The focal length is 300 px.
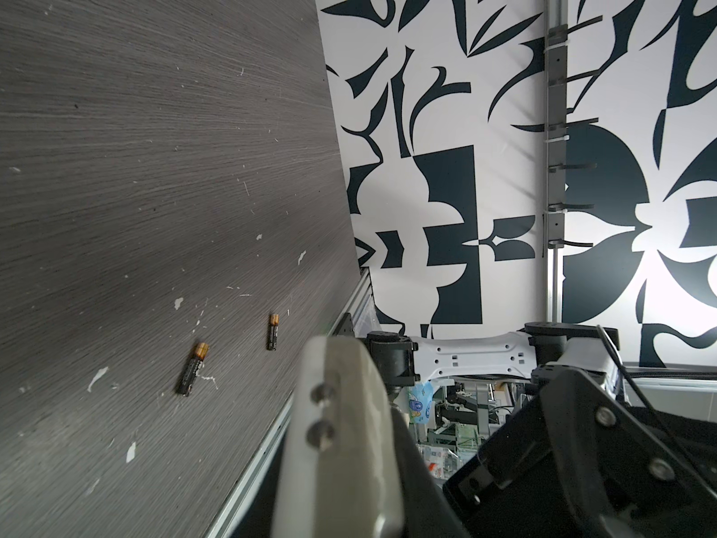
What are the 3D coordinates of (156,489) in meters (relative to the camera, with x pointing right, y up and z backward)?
(-0.158, -0.160, -0.233)

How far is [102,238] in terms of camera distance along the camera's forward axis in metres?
0.200

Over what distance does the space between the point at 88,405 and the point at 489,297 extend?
77.6cm

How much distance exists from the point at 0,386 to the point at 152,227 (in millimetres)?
124

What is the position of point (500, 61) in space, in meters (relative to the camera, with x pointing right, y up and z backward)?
(0.286, 0.394, -0.610)

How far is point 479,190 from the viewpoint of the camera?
701mm

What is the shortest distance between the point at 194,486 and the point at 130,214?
0.226 m

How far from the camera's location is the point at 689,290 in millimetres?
666

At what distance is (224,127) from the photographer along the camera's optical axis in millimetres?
323

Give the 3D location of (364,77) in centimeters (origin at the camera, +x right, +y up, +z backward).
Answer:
(1.2, 41.3, -67.8)

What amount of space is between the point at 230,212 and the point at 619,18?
29.36 inches

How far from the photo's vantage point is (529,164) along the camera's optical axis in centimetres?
66.0

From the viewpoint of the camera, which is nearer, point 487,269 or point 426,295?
point 487,269

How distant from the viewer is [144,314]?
22.8cm

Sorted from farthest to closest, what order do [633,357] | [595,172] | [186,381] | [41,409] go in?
[633,357] → [595,172] → [186,381] → [41,409]

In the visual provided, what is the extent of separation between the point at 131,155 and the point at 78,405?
16.7cm

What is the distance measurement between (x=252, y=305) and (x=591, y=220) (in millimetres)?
710

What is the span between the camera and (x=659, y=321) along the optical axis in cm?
69.9

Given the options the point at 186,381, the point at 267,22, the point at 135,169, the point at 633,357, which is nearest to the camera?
the point at 135,169

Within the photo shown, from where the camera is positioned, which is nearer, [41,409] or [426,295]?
[41,409]

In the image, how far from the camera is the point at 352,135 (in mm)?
729

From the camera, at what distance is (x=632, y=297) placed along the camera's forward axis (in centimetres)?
69.7

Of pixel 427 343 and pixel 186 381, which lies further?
pixel 427 343
